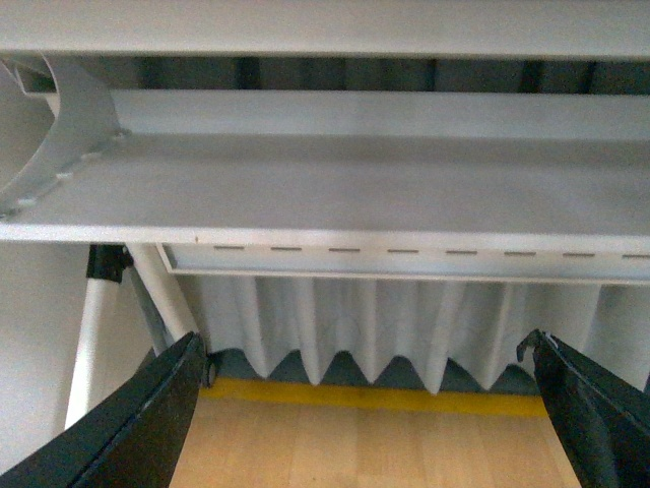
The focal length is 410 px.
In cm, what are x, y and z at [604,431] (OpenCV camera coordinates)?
(5.2, 3.4, 7.5)

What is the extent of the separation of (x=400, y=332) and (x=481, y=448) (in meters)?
0.249

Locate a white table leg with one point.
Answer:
(89, 347)

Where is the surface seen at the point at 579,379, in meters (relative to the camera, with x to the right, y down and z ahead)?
(0.051, 0.026, 0.080)

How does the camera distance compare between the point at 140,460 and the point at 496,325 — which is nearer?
the point at 140,460

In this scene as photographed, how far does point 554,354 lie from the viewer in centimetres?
8.9

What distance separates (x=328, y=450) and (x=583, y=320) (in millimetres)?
510

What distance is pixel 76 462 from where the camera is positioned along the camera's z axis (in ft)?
0.199

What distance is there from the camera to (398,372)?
828 millimetres

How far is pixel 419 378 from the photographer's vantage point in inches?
32.04

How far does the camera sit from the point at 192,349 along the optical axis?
0.297ft

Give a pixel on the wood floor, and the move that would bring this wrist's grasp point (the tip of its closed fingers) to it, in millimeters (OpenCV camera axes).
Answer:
(355, 447), offset (48, 340, 636)

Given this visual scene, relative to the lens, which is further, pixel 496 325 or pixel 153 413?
pixel 496 325

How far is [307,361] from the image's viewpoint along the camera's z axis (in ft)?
2.620

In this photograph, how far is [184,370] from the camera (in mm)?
86

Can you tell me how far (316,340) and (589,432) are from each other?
0.727 m

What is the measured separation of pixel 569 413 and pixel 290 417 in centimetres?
76.2

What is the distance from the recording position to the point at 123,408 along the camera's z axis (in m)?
0.071

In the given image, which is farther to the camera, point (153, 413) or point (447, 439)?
point (447, 439)
